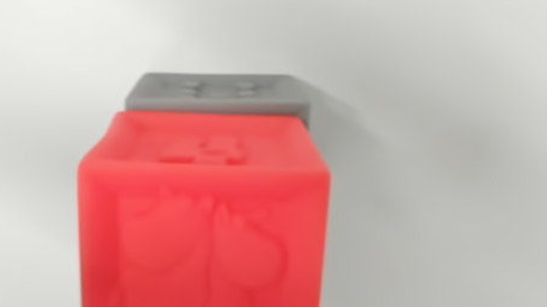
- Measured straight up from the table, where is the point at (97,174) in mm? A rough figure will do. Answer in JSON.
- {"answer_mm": 105}
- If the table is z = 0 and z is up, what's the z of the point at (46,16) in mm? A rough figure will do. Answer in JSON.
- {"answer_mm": 0}
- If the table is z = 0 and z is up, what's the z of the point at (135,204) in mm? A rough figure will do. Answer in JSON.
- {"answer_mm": 104}
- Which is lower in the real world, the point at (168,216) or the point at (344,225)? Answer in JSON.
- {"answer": "point at (344,225)"}
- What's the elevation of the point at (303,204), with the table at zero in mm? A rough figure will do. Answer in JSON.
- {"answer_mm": 104}
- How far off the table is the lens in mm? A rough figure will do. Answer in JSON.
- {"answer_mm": 229}
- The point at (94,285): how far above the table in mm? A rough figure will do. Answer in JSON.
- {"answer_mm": 105}
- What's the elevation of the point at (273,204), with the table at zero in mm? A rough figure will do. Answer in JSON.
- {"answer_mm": 104}
